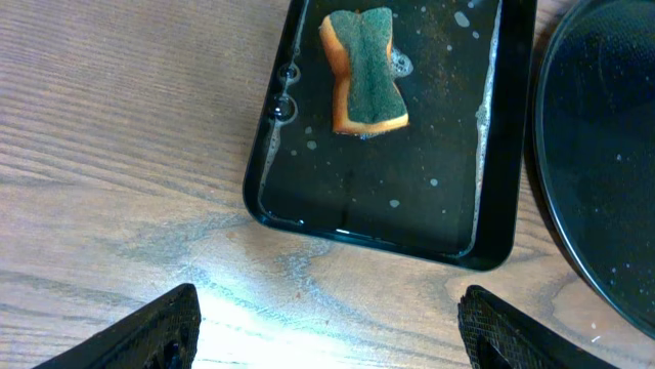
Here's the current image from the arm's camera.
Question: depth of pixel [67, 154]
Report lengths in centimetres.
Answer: 22.6

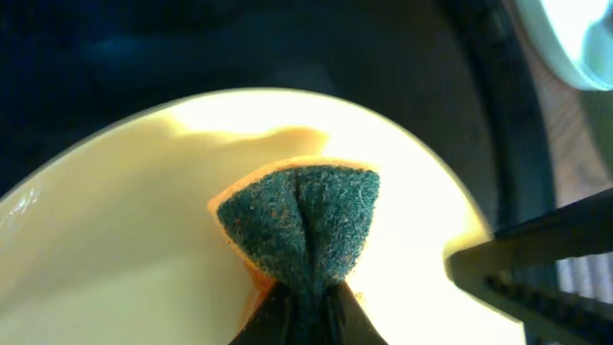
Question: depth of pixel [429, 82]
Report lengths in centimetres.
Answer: 18.1

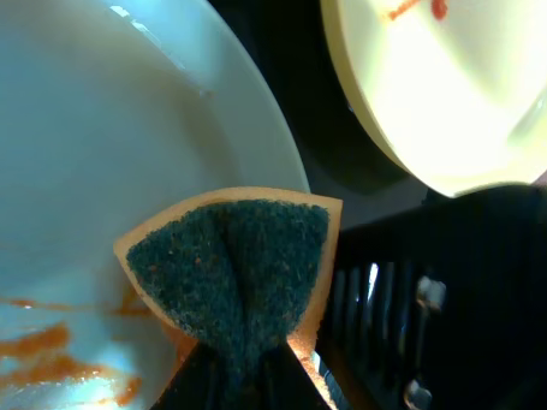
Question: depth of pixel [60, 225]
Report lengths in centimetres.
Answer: 9.3

